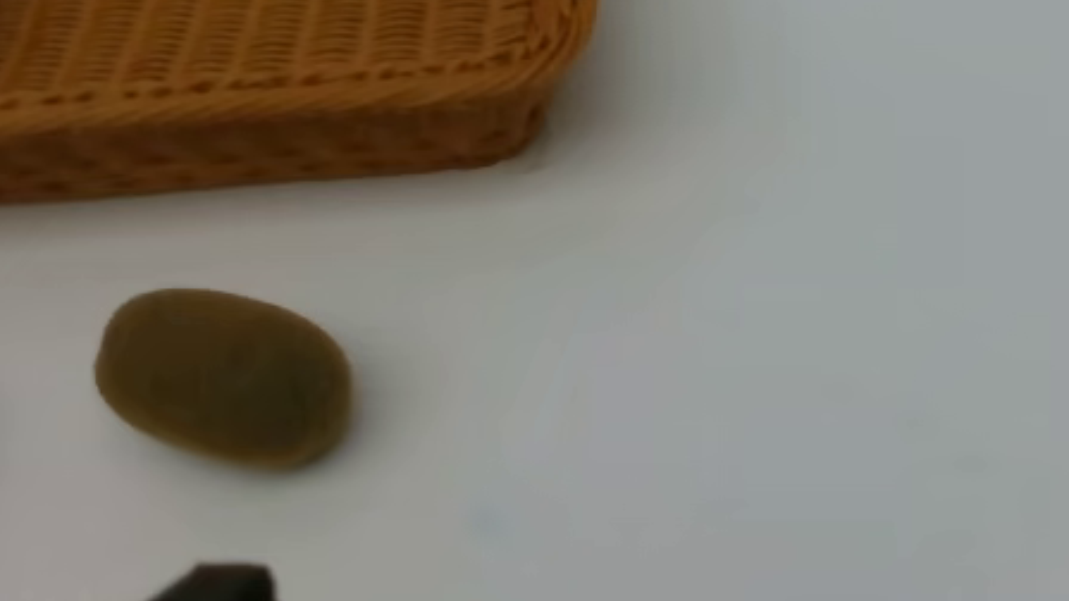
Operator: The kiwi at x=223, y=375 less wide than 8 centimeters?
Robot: yes
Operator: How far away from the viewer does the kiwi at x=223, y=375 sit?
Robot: 16.9 inches
